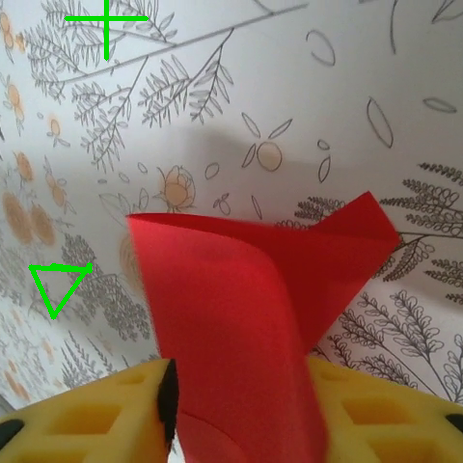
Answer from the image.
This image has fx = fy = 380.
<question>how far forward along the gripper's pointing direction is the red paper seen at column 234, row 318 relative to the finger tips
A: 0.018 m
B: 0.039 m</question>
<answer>B</answer>
